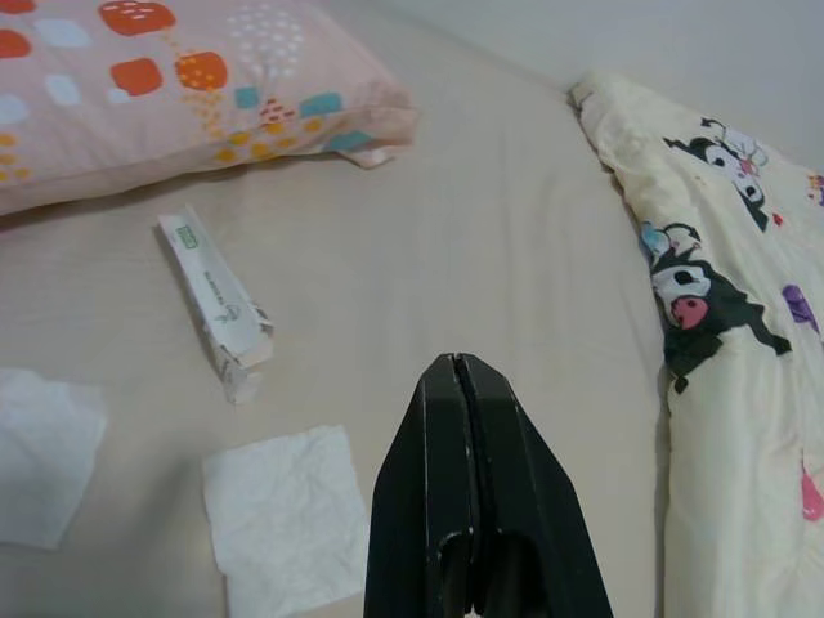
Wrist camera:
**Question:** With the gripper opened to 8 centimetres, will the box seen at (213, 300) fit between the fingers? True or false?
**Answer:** true

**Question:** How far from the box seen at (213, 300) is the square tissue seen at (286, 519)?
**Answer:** about 15.3 centimetres

